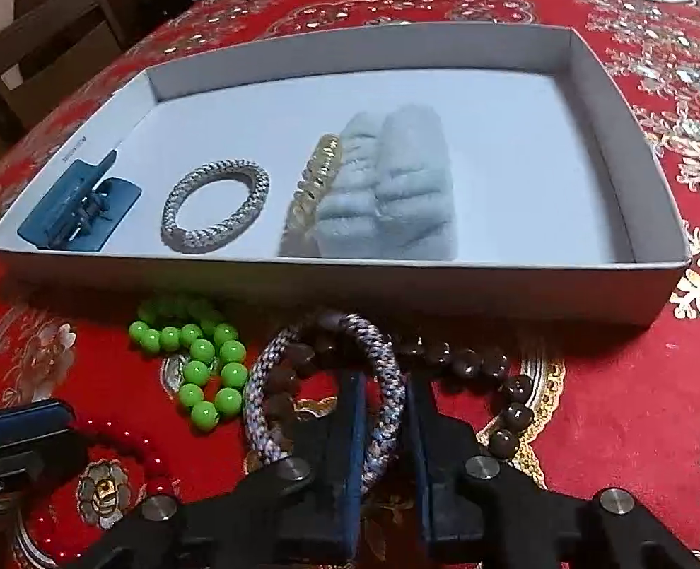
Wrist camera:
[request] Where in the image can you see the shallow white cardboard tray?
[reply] [619, 109]
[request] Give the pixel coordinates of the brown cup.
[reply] I don't see a brown cup.
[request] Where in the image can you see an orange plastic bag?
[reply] There isn't an orange plastic bag in this view.
